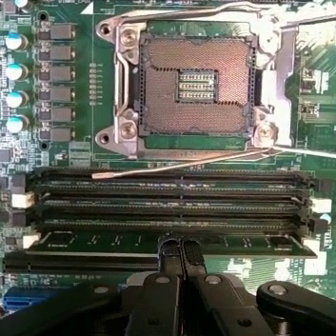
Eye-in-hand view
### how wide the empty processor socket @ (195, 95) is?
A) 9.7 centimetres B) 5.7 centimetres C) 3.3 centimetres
B)

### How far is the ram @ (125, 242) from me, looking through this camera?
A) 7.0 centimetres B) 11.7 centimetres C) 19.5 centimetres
C)

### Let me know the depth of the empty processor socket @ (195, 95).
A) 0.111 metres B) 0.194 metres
B)

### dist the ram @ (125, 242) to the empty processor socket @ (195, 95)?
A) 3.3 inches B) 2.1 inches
A)

